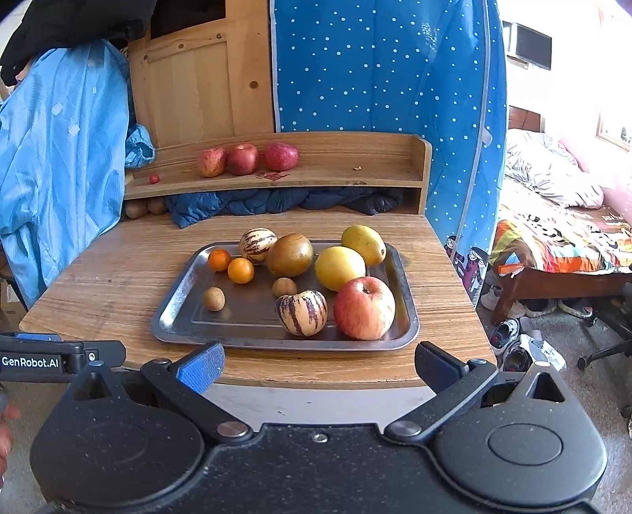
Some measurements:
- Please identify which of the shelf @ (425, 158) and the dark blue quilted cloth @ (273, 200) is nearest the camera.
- the shelf
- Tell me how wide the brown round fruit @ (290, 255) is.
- 2.5in
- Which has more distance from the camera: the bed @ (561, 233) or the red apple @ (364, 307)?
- the bed
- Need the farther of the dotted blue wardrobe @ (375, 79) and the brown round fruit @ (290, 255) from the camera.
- the dotted blue wardrobe
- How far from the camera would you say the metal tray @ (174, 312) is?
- 13.2in
